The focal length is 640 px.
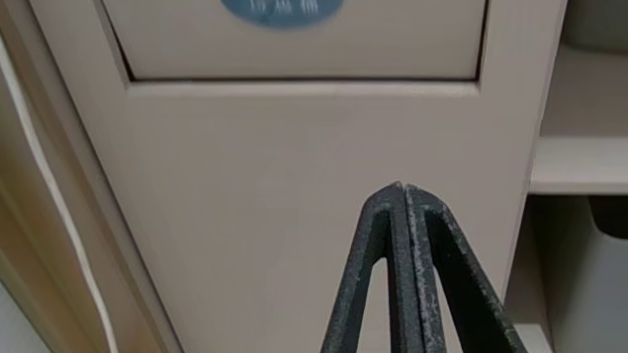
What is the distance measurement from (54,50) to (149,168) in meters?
0.140

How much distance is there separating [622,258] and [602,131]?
0.519ft

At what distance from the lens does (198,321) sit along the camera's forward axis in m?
0.823

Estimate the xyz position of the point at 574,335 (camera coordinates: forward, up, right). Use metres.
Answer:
(0.853, -0.220, 0.359)

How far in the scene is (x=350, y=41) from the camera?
535 millimetres

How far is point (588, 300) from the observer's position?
787 mm

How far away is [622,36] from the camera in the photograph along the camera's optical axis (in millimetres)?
739

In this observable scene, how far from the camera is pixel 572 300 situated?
814mm

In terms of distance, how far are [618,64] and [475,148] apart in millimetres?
290

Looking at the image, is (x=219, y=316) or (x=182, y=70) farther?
(x=219, y=316)

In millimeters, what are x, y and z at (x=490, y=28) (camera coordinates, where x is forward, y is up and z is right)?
(498, 113, 135)

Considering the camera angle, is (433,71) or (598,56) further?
(598,56)

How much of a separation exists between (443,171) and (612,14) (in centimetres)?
30.5

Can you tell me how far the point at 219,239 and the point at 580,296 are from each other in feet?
1.512

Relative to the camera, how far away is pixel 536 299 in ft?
3.267

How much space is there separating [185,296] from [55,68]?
1.092 ft

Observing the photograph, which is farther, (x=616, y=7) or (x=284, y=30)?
(x=616, y=7)

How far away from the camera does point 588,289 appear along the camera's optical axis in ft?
2.546

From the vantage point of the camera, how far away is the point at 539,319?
97.0 centimetres

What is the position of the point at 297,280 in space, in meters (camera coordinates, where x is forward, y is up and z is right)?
(0.744, -0.122, -0.019)

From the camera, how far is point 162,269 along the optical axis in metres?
0.748
